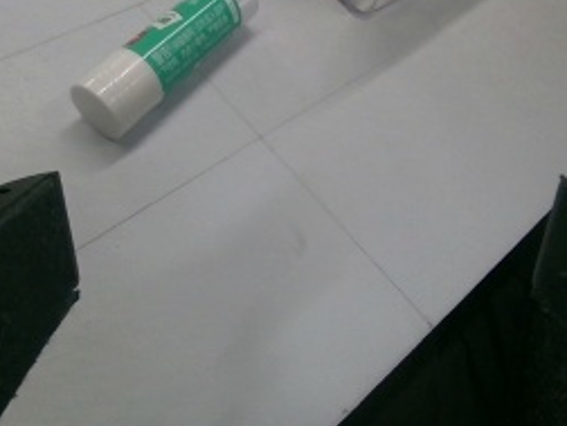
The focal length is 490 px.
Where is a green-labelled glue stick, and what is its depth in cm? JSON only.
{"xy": [165, 39], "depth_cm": 19.6}
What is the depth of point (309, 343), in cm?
18.1
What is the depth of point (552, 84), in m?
0.268
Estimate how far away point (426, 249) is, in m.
0.208
